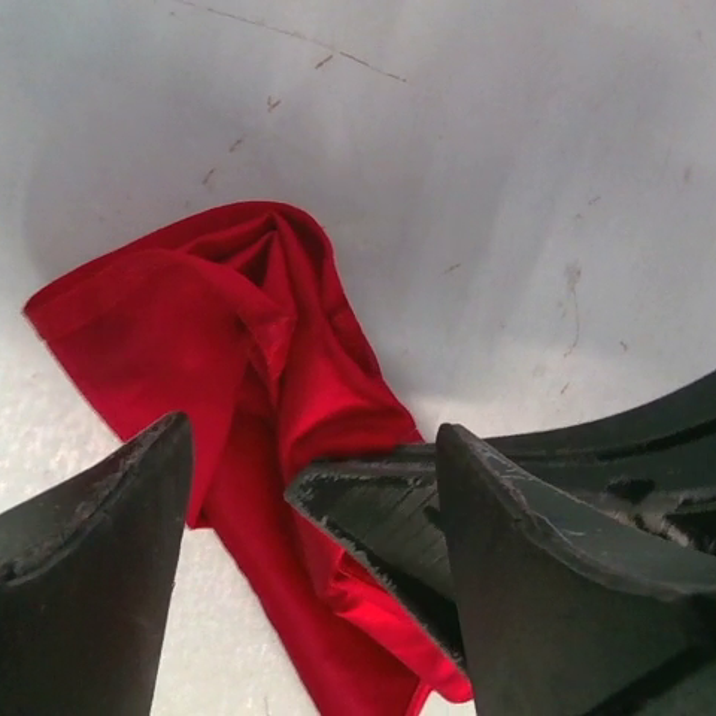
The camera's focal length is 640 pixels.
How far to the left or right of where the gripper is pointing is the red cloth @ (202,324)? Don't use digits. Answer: Left: three centimetres.
